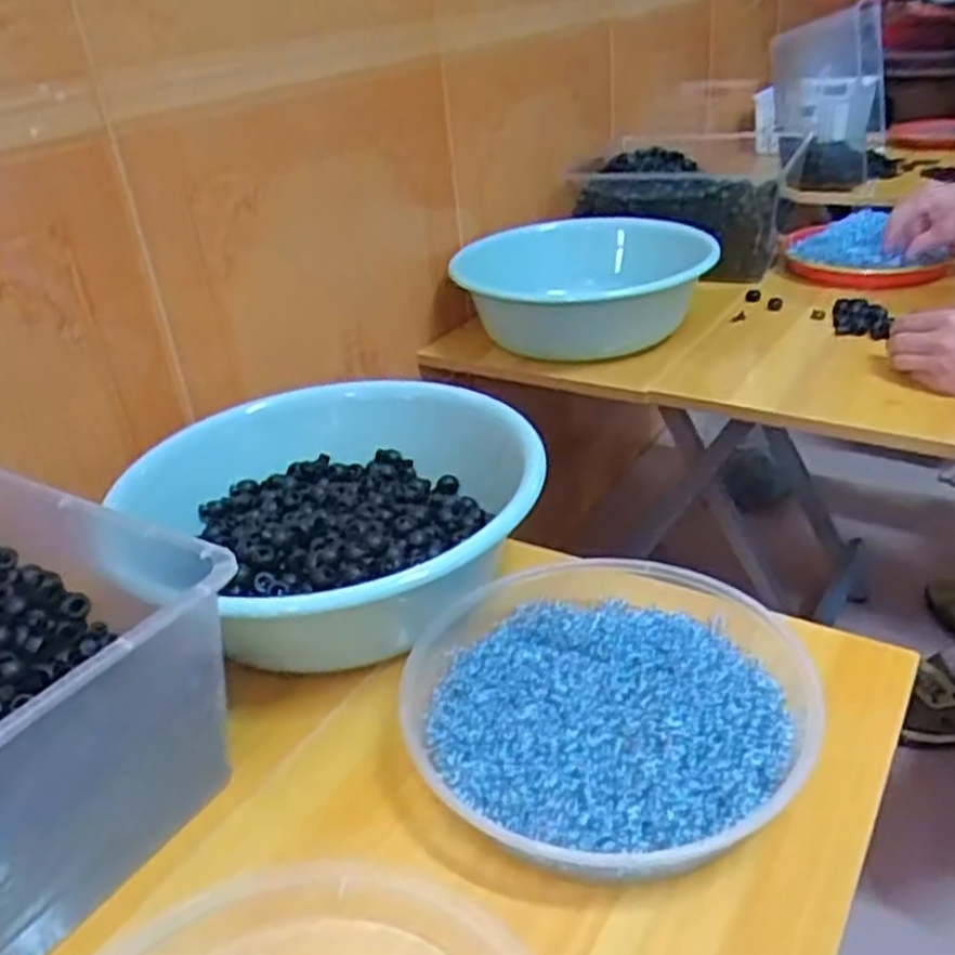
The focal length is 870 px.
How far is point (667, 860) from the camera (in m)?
0.487
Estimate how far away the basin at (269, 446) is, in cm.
63.0
